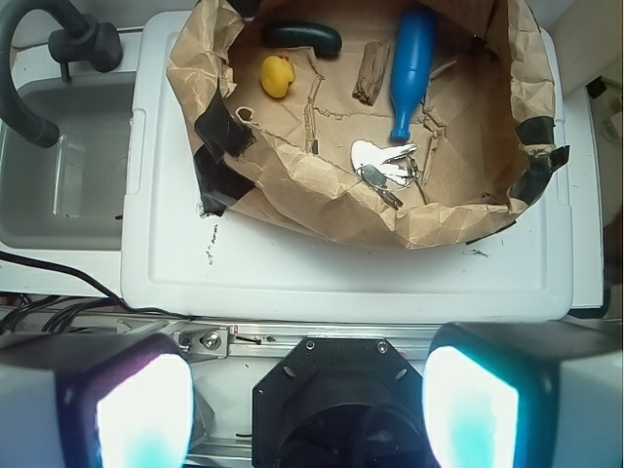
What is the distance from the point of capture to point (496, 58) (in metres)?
0.271

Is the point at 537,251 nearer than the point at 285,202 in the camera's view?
No

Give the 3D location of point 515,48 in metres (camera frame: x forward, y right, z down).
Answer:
(0.200, 0.147, -0.128)

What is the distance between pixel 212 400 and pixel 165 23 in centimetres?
36.1

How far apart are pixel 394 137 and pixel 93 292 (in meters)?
0.312

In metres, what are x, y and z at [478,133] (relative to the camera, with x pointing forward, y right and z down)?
(0.289, 0.168, -0.098)

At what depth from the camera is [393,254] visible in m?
0.281

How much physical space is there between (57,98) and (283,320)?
321 mm

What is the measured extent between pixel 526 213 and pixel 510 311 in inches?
3.54

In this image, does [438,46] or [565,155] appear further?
[438,46]

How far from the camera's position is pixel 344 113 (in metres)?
0.296

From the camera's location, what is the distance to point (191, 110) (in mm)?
189

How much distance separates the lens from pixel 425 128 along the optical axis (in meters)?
0.294

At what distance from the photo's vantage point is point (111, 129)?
0.305 metres

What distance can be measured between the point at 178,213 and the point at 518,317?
31.7 cm

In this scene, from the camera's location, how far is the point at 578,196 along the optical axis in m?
0.278

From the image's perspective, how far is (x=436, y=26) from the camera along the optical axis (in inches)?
10.79

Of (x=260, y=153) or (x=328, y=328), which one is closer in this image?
(x=260, y=153)

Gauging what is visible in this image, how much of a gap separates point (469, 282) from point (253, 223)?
198 mm

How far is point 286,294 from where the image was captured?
11.10 inches

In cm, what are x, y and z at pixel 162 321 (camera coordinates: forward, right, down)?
(28.6, -12.1, 7.4)
